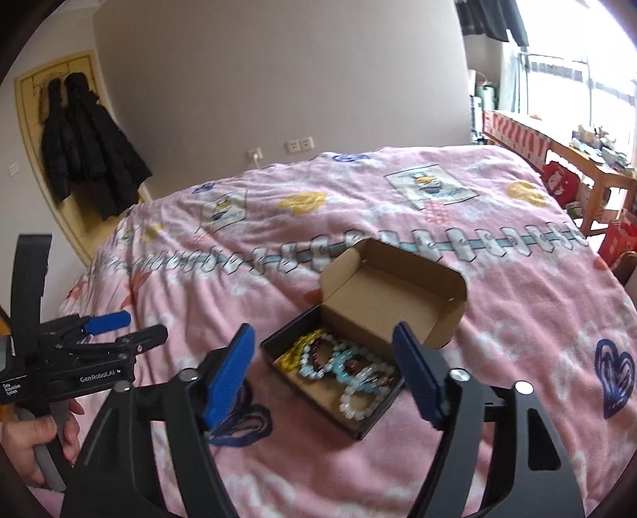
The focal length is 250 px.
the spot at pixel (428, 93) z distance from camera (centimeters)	119.8
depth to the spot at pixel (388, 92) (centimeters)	124.7
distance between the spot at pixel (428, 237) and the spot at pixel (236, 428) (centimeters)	40.5
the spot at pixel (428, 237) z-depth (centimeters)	38.5
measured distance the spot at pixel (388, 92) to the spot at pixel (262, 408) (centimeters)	168.7
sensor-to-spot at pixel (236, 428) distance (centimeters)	23.7
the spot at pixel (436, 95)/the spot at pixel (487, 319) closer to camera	spot at pixel (487, 319)
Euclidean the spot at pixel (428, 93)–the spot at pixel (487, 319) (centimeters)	158.7
